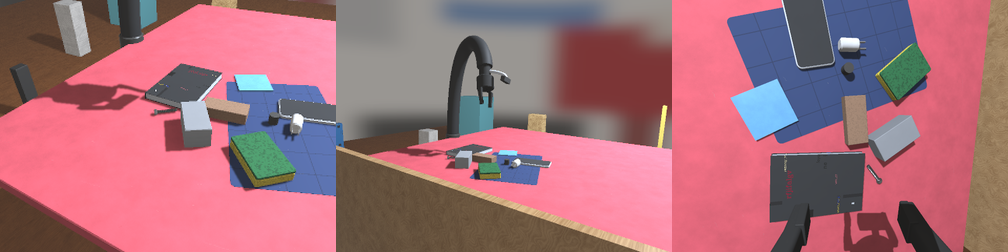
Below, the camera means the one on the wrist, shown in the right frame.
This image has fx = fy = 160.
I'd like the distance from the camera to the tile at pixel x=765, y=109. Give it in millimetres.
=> 306 mm.
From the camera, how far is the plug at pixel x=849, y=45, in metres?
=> 0.32 m.
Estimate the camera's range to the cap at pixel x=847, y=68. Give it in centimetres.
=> 32 cm.
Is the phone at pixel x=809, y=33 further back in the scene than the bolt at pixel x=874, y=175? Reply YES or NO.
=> NO.
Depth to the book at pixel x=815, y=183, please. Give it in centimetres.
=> 33 cm.
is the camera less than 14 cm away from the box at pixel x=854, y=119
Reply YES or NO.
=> NO.
